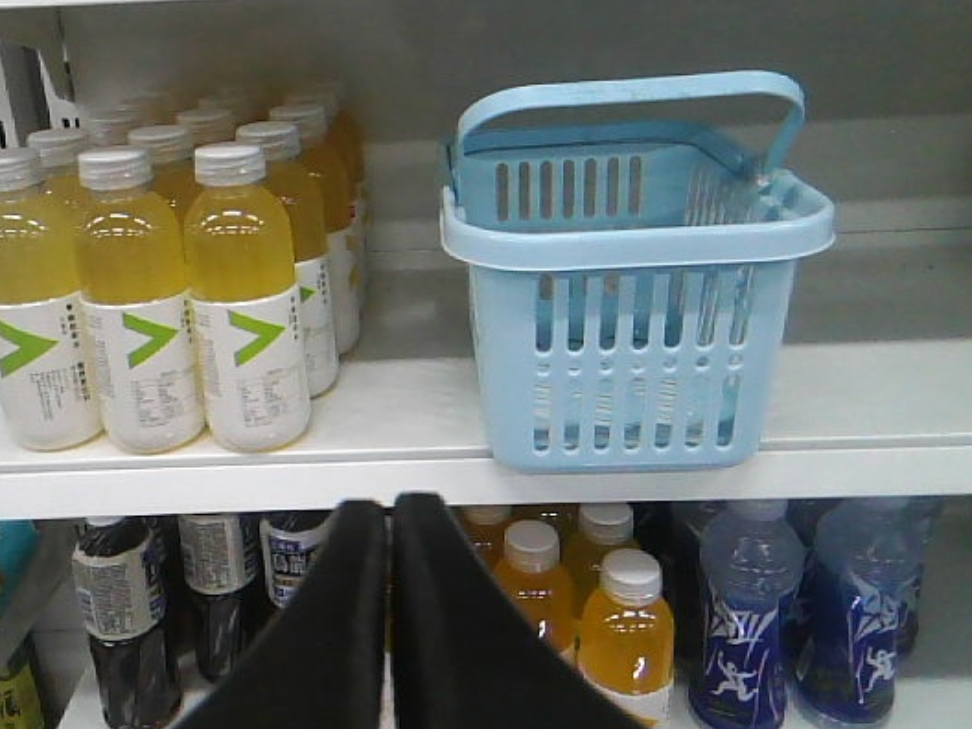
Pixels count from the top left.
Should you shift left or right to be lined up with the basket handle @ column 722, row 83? Right.
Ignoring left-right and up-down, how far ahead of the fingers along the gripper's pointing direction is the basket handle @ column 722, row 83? Approx. 34.2cm.
